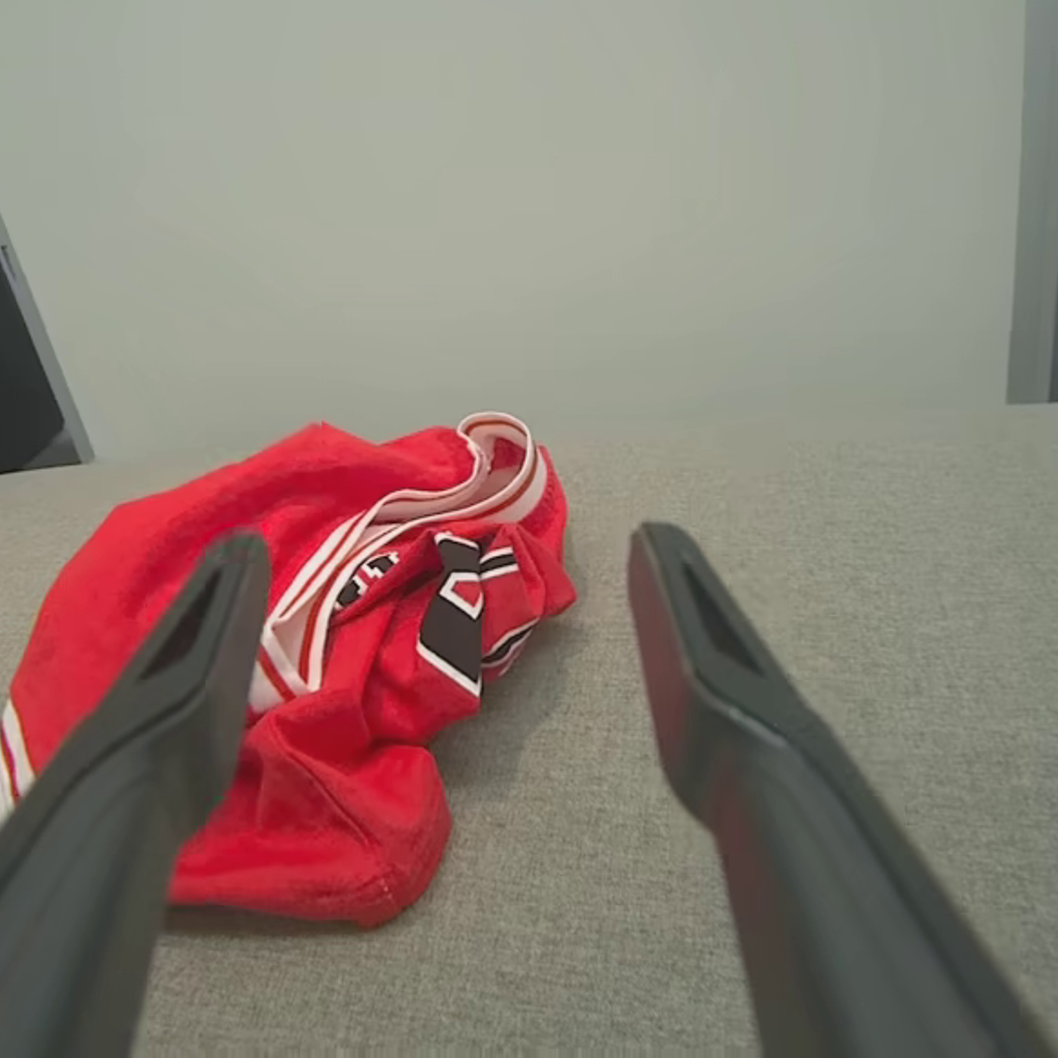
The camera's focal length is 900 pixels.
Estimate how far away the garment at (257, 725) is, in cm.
30.0
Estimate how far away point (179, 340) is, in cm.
96.6
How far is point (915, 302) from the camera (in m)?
0.73
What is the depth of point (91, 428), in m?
1.06
